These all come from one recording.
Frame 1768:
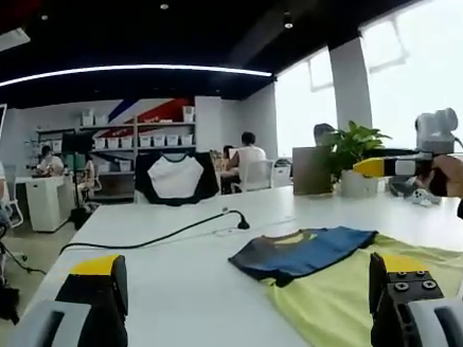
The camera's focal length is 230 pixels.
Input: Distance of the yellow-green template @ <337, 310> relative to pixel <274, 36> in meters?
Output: Approximately 3.55 metres
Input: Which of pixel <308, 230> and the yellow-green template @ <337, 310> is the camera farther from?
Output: Pixel <308, 230>
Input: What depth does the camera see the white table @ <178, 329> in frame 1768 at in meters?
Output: Approximately 0.24 metres
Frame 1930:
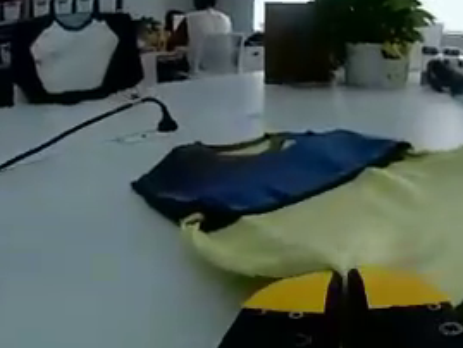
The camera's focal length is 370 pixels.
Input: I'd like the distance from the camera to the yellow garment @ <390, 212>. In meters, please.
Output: Approximately 0.26 metres
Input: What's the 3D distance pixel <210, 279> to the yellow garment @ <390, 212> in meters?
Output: Approximately 0.15 metres
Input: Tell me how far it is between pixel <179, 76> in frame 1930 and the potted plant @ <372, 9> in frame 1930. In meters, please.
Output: Approximately 2.31 metres
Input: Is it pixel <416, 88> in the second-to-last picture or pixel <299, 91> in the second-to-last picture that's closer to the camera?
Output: Pixel <416, 88> in the second-to-last picture
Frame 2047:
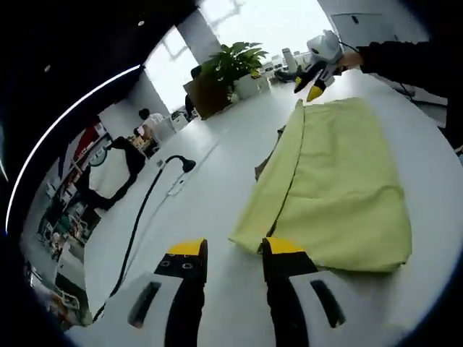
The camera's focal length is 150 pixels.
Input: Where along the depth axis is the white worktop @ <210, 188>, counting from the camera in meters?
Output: Approximately 0.27 metres
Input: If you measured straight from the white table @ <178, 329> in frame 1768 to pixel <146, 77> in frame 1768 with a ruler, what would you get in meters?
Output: Approximately 5.16 metres
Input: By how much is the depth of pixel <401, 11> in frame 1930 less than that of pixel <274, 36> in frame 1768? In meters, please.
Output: 2.05 metres
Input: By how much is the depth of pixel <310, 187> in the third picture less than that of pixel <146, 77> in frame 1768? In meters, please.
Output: 4.28 metres
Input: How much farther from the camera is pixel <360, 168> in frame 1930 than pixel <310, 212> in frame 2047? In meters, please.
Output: 0.24 metres
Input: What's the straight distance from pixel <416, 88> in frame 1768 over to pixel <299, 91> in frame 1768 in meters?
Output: Approximately 2.34 metres
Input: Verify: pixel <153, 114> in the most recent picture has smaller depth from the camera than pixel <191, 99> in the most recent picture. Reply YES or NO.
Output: NO
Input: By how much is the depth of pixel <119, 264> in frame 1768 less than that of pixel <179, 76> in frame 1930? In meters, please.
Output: 2.90 metres
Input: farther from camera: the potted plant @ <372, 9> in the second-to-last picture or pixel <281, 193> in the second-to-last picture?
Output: The potted plant @ <372, 9> in the second-to-last picture
